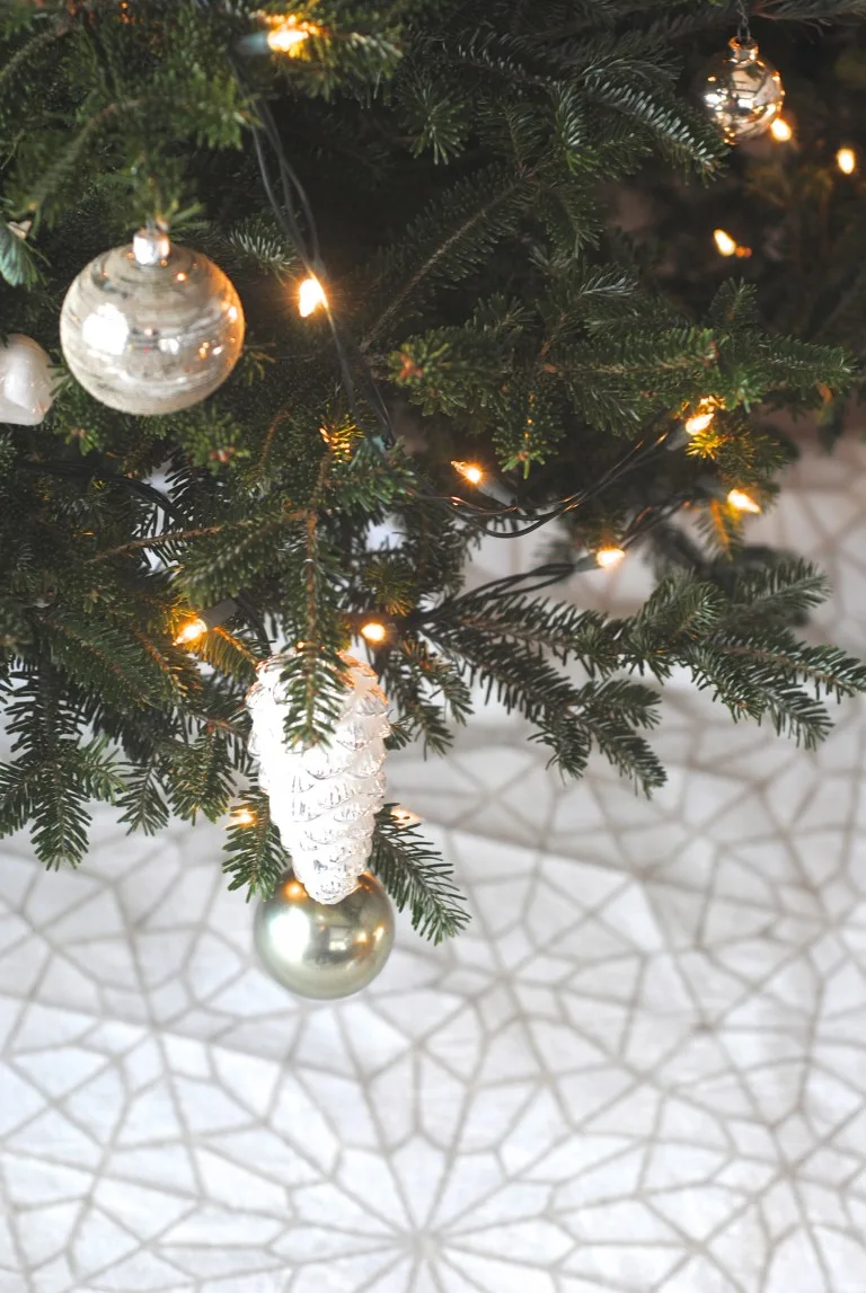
[request] What's the distance between the silver mercury glass ball ornament at [151, 326] and the white pine cone ornament at [321, 780]?
[reply] 22 cm
[request] Depth to the silver mercury glass ball ornament at [151, 326], please.
[reply] 66 cm
[request] How far from the camera would you say the shiny green bauble at [325, 938] is?
[reply] 93 cm
[request] What's the overall length of the white pine cone ornament at [321, 780]?
[reply] 11 cm
[request] Quick check: width of the white pine cone ornament at [321, 780]?
[reply] 5 cm
